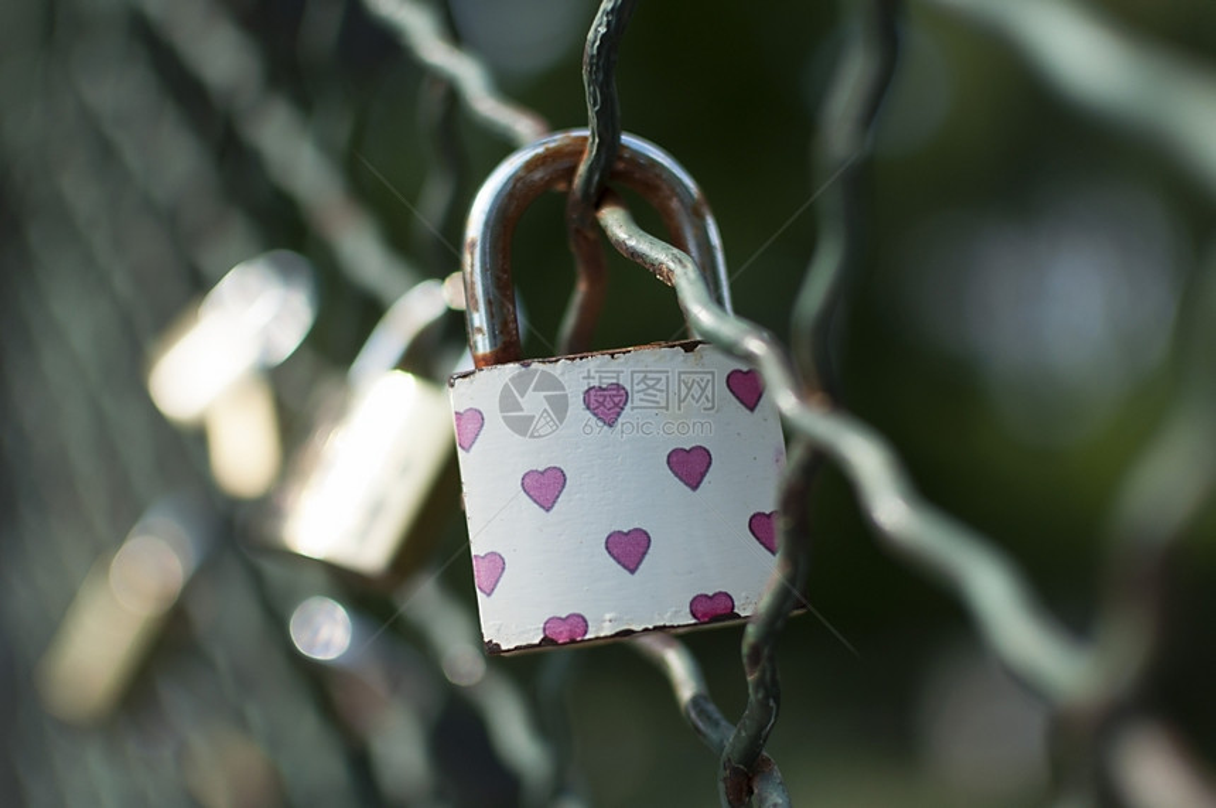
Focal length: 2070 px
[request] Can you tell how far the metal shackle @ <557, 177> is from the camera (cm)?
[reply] approximately 25.6 cm
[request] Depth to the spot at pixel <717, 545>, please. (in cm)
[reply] approximately 23.4 cm
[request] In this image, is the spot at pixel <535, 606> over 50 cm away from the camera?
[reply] no
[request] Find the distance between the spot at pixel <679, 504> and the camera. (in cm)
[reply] approximately 23.3 cm
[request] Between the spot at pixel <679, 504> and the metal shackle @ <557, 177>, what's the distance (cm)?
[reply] approximately 4.8 cm
